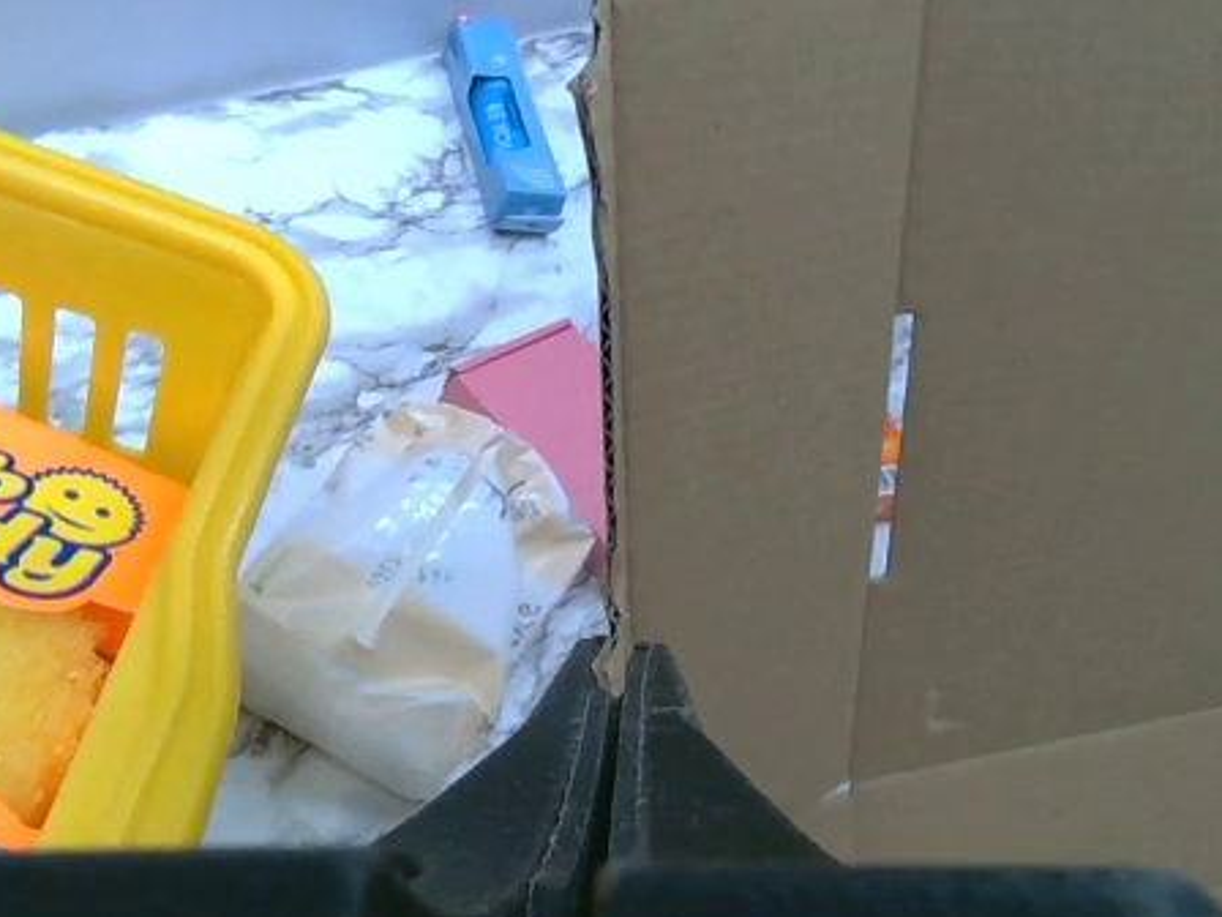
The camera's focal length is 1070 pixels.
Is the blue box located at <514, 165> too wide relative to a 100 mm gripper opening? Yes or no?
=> no
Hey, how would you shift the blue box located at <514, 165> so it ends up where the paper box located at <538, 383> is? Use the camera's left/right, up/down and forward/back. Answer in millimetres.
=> right 24, down 136, back 78
